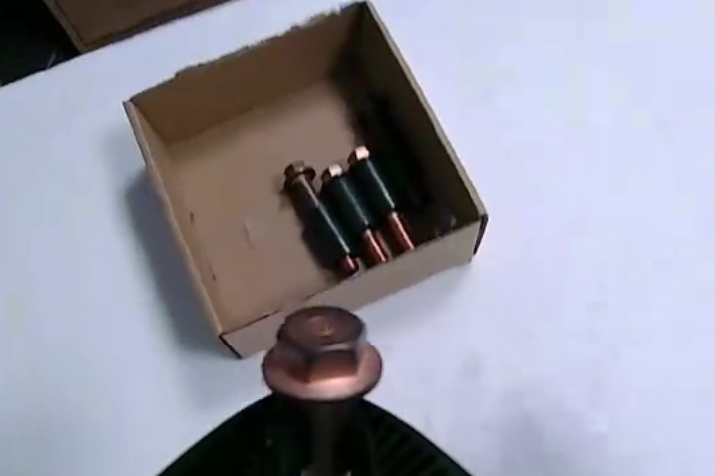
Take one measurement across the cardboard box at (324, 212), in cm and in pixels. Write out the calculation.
True span ≈ 16.5 cm
Edges: (253, 45), (364, 305)
Apparent span = √((364 - 253)² + (305 - 45)²) = 283 px
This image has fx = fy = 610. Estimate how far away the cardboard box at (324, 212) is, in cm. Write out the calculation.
Depth = focal length · true span / apparent span = 610 · 16.5 / 283 = 35.6 cm
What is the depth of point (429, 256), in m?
0.329
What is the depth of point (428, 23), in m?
0.409
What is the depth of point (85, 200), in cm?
39.1
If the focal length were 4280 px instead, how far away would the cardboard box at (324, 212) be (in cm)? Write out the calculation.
Depth = focal length · true span / apparent span = 4280 · 16.5 / 283 = 249.5 cm
